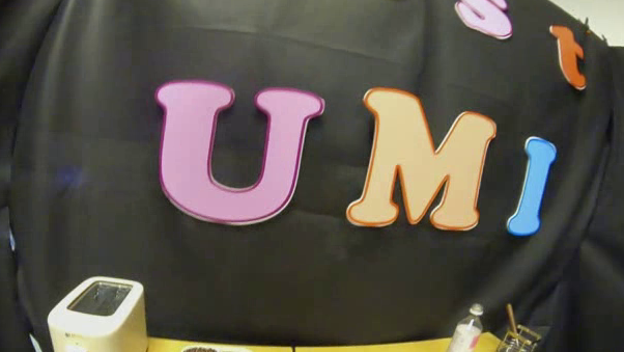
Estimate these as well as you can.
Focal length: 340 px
How far off is the point at [29, 133] from whoever took this picture?
Options: 0.496 m | 1.328 m | 0.812 m | 2.172 m
=> 0.496 m
How far off is the point at [132, 323] from whoever took this picture?
Options: 0.419 m | 0.780 m | 1.453 m
=> 0.419 m
Farther one, the point at [202, 302] or the point at [538, 138]?
Options: the point at [538, 138] | the point at [202, 302]
=> the point at [538, 138]
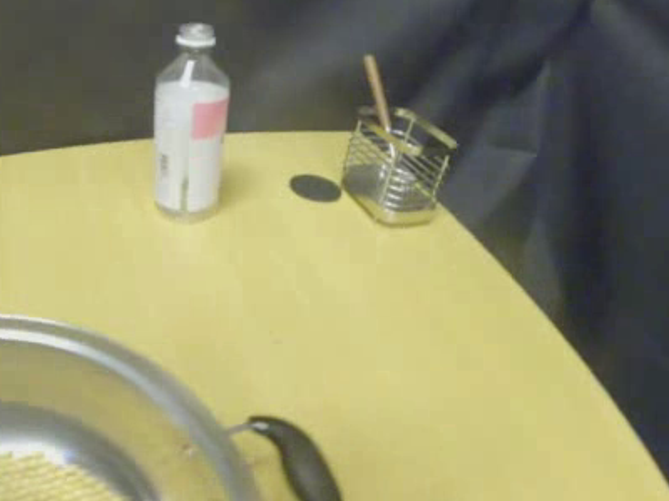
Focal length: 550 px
How far off is the point at [208, 59] from whoever took this picture?
Options: 0.627 m | 0.403 m
=> 0.403 m
How far off is the point at [434, 152] from whoever took this picture?
Options: 0.512 m | 0.967 m | 1.827 m
=> 0.512 m
Farther one, the point at [119, 112] or the point at [470, 476]?
Options: the point at [119, 112] | the point at [470, 476]
=> the point at [119, 112]
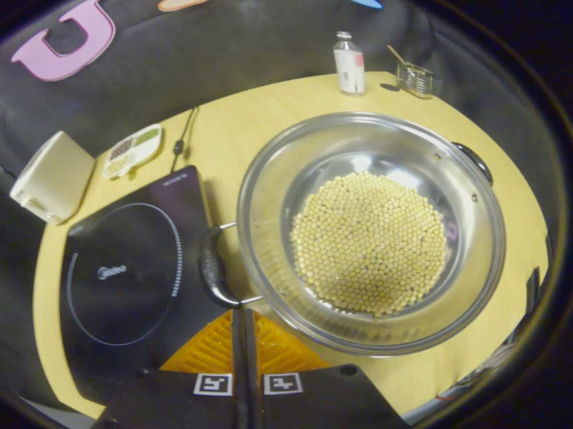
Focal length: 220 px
How far off is the point at [241, 333] from whoever took this picture?
Options: 0.198 m | 0.105 m | 0.375 m
=> 0.105 m
How far off is the point at [353, 214] from whoever took this picture?
Options: 0.478 m | 0.244 m
=> 0.244 m
Farther one, the point at [95, 171] or the point at [394, 301]?
Options: the point at [394, 301] | the point at [95, 171]
=> the point at [95, 171]
